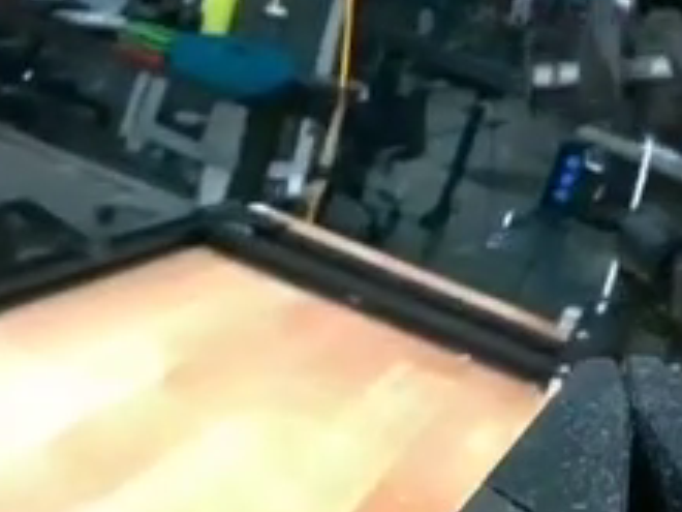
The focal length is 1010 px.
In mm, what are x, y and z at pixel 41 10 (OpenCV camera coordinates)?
(-611, -515, 2218)

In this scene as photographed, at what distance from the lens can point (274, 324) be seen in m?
0.711

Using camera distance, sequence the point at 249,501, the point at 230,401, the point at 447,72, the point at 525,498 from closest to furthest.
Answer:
1. the point at 525,498
2. the point at 249,501
3. the point at 230,401
4. the point at 447,72

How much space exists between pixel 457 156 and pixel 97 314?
3.151m

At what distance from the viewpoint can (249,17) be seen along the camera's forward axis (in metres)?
2.542

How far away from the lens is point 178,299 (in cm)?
70.3

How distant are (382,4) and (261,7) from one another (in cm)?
115.2

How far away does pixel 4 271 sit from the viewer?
632 mm

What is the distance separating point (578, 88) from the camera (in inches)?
24.23

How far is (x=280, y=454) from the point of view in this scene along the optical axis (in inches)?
21.27

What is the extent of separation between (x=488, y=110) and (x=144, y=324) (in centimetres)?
313.0

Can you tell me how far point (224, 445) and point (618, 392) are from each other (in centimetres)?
45.4

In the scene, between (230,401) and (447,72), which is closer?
(230,401)

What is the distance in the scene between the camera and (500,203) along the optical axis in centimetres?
372.8

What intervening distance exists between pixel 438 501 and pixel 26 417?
20.7cm

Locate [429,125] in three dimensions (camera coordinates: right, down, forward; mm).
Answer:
(335, -482, 3701)

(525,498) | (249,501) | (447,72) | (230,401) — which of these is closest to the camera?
(525,498)

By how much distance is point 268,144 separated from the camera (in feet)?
8.513

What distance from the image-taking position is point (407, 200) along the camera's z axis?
378.0cm

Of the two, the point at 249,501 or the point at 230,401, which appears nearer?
the point at 249,501

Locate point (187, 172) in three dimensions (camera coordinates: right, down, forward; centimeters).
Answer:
(-45.8, -26.3, 324.1)

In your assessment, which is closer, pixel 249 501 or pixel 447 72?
pixel 249 501

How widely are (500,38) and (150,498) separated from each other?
3306 millimetres
